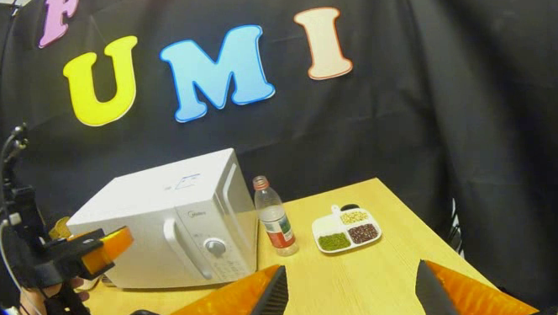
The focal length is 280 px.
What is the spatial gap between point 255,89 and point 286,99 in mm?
98

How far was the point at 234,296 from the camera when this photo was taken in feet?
0.368

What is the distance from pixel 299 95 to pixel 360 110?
0.202 metres

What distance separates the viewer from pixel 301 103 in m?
0.793

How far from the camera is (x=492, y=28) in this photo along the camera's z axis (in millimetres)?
448

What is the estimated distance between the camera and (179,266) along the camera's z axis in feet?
1.651

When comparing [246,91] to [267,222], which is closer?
[267,222]

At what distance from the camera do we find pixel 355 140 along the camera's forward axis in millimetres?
824

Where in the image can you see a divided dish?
(347, 229)

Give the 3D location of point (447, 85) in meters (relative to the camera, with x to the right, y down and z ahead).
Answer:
(0.477, -0.244, 0.642)

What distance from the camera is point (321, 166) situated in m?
0.835

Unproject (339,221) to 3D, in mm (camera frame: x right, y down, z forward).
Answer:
(148, 184, 644)

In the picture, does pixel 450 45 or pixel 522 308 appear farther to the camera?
pixel 450 45

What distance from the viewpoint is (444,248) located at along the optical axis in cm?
44.9

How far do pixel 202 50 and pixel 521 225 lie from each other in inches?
43.41

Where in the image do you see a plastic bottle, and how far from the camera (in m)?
(274, 219), 0.557 m

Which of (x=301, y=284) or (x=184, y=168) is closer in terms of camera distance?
(x=301, y=284)

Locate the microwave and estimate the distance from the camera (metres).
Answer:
(169, 219), 0.462 metres

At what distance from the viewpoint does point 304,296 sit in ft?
1.503

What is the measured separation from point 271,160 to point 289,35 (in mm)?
437
